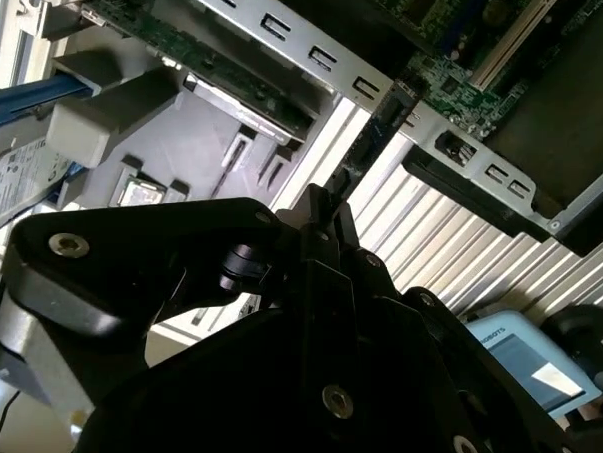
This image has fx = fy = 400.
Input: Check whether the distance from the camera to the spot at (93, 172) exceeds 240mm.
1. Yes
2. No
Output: 1.
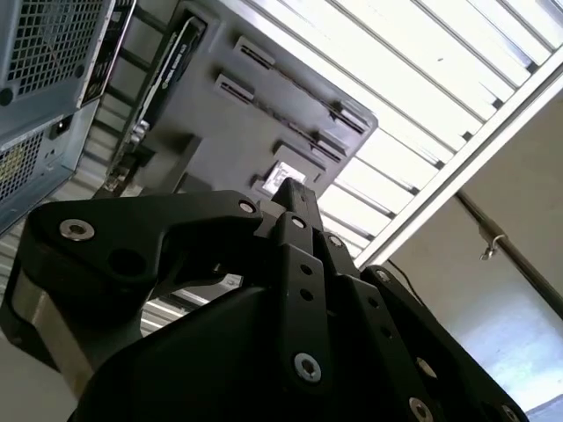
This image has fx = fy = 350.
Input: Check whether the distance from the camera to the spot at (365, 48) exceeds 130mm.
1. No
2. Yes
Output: 2.
